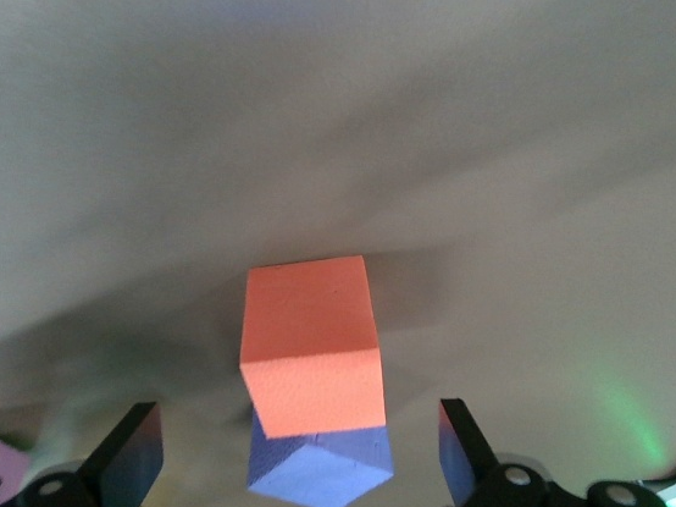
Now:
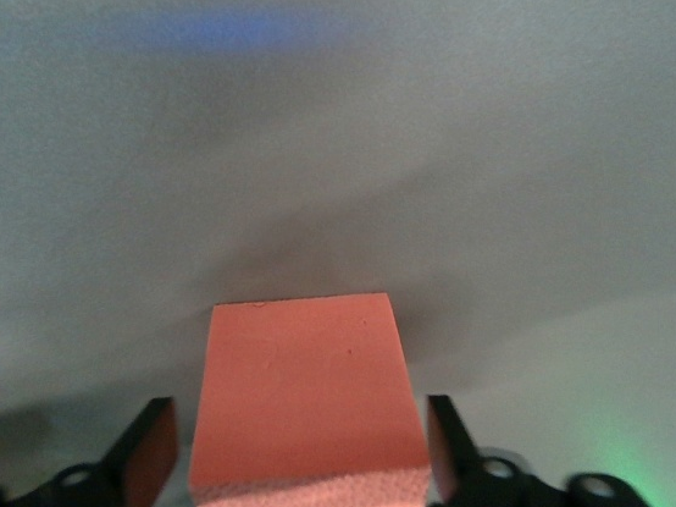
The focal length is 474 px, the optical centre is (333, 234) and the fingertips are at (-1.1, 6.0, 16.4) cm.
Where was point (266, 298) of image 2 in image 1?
[284, 262]
